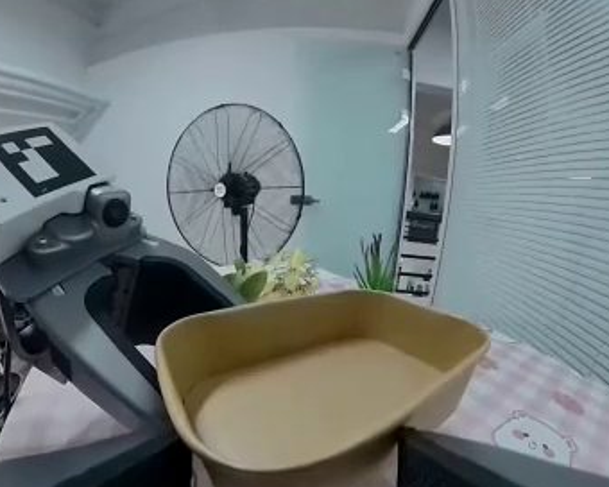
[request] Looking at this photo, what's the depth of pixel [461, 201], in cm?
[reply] 115.9 cm.
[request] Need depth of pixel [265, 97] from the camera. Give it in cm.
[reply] 211.6 cm.
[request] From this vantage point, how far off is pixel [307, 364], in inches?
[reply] 6.3 in.
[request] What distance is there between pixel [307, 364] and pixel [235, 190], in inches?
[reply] 49.2 in.
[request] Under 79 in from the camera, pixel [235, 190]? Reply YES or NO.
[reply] YES.
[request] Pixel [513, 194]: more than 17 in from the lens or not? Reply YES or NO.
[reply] YES.
